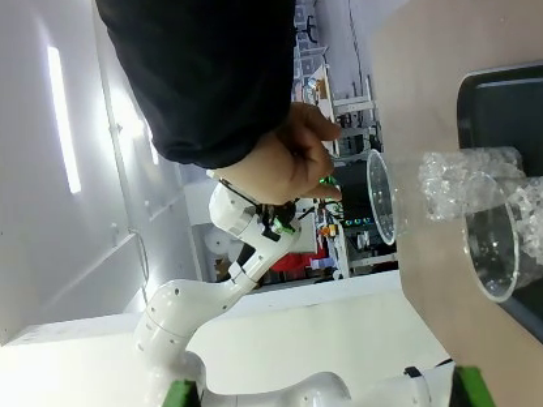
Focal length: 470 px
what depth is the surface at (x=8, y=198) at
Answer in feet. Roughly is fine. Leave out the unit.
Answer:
8
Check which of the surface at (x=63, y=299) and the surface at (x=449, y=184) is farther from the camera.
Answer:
surface at (x=63, y=299)
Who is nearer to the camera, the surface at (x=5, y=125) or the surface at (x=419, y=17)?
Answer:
surface at (x=419, y=17)
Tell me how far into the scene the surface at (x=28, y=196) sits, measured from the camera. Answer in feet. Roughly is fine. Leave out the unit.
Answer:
9
